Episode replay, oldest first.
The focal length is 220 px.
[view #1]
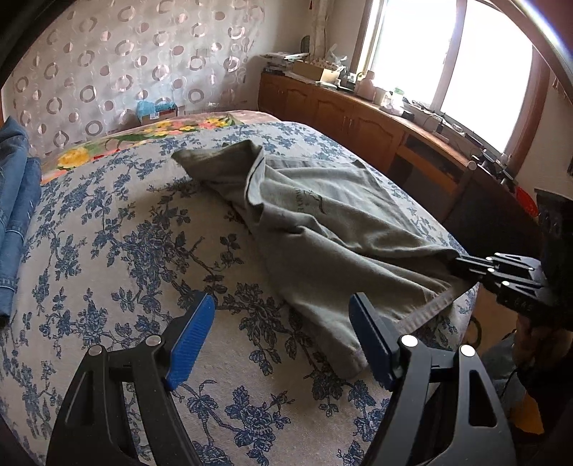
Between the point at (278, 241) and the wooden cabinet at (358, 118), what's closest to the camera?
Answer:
the point at (278, 241)
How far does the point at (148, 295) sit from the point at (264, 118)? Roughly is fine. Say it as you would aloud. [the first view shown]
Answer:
one hundred twenty-nine centimetres
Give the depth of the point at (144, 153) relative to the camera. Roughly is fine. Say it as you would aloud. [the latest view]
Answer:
twenty-seven centimetres
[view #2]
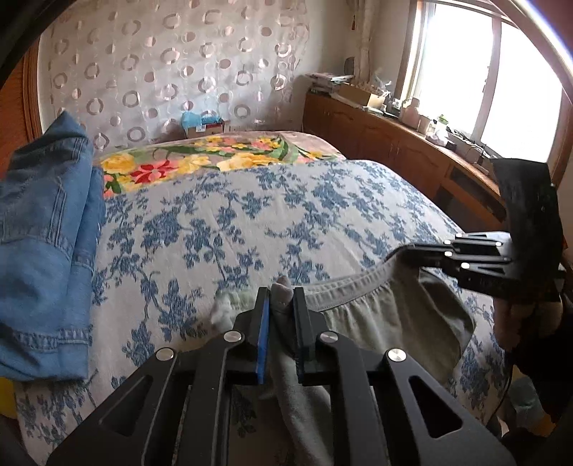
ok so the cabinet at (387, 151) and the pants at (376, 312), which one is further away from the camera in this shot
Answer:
the cabinet
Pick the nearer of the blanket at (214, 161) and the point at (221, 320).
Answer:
the point at (221, 320)
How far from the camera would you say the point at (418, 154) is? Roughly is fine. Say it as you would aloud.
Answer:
one hundred eight centimetres
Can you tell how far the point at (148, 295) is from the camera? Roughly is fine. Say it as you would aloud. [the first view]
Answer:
fourteen centimetres
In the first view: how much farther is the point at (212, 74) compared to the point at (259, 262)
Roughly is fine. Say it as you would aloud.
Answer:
one hundred twenty-three centimetres
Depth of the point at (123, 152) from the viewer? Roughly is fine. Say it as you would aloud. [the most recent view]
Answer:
eighty-five centimetres
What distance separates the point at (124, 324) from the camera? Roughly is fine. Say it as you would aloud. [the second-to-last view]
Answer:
twelve centimetres
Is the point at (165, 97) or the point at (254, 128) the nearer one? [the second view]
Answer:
the point at (165, 97)
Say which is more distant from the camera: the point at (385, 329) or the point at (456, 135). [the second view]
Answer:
the point at (456, 135)
